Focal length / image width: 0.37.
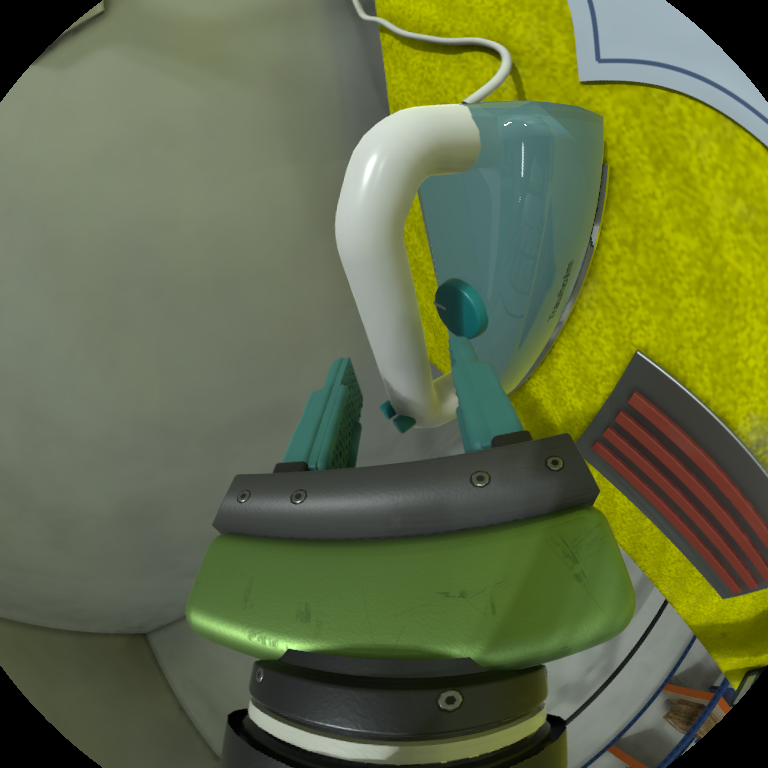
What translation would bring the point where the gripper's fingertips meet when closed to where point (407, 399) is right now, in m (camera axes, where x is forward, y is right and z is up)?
(0.021, 0.004, -0.017)

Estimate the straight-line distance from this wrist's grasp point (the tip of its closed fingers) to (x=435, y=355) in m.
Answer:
0.259

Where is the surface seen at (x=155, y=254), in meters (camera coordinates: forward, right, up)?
(0.208, -0.236, 0.134)

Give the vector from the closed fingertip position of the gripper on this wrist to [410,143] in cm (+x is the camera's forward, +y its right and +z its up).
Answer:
(-7.3, -0.1, 8.2)

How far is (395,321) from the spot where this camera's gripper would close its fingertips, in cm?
3.2

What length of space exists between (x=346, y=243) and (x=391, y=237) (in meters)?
0.018

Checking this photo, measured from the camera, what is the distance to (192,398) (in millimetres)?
348

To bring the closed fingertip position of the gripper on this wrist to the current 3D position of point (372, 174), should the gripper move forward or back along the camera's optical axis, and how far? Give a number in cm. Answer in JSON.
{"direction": "back", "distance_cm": 6.8}

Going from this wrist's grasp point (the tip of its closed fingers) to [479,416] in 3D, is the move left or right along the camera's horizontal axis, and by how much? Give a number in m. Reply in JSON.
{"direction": "right", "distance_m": 0.021}

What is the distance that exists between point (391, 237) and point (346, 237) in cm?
1.8

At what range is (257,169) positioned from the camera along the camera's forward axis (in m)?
0.220

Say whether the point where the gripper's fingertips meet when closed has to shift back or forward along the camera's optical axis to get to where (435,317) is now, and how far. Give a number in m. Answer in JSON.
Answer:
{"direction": "forward", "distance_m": 0.194}

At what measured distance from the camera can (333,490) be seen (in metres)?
0.065

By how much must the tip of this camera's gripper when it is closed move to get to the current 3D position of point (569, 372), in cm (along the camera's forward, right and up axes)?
(5.8, 14.9, 0.2)

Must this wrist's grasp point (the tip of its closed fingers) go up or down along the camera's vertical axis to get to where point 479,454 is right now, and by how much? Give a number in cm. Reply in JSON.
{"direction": "down", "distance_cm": 2.4}

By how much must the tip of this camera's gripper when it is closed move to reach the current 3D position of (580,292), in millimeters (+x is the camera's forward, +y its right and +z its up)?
(8, 127, 57)

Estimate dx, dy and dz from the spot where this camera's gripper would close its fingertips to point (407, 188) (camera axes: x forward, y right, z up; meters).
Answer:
(-0.062, -0.001, 0.067)

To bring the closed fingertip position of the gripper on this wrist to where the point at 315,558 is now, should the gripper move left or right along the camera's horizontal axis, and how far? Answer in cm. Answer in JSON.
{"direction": "left", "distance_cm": 2.4}

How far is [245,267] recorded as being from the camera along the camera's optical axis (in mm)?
289

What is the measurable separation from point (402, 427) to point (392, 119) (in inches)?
6.71
